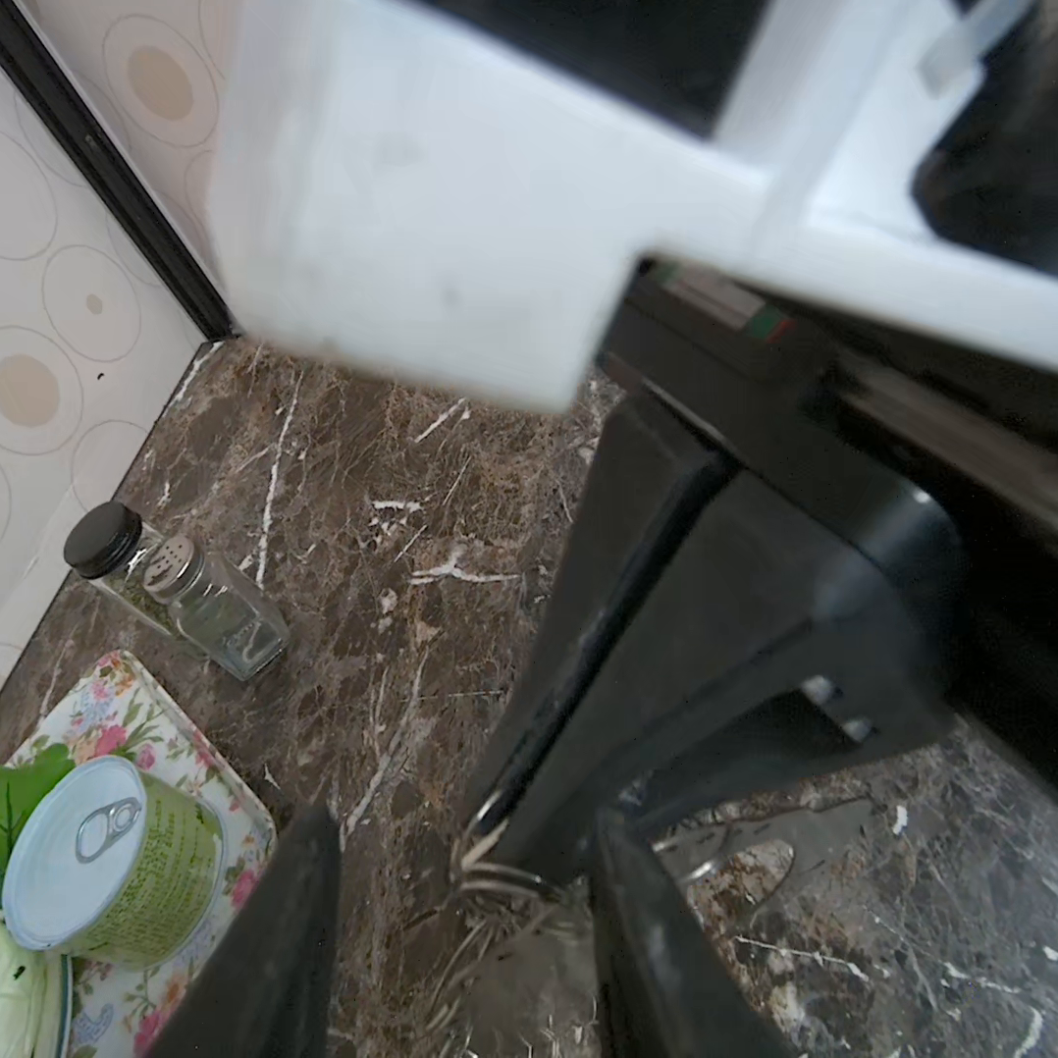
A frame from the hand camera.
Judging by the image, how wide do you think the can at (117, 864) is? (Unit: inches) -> about 4 inches
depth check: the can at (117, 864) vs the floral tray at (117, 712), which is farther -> the floral tray
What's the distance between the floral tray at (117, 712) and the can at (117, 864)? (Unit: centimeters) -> about 16 centimeters
